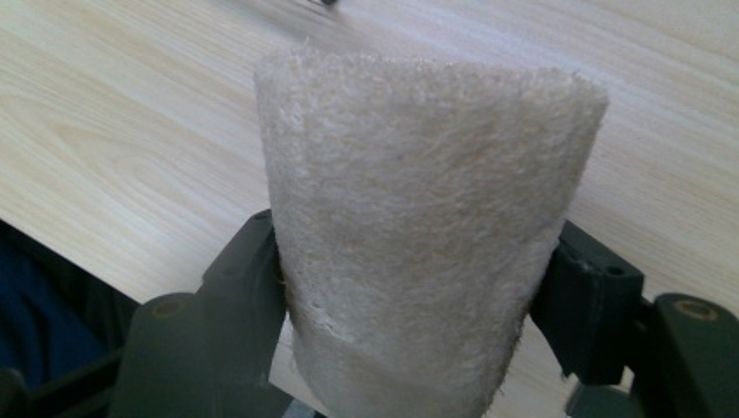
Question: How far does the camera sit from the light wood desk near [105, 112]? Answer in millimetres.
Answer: Roughly 198 millimetres from the viewpoint.

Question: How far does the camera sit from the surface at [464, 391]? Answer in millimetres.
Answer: Roughly 79 millimetres from the viewpoint.

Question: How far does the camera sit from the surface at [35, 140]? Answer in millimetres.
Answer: Roughly 212 millimetres from the viewpoint.

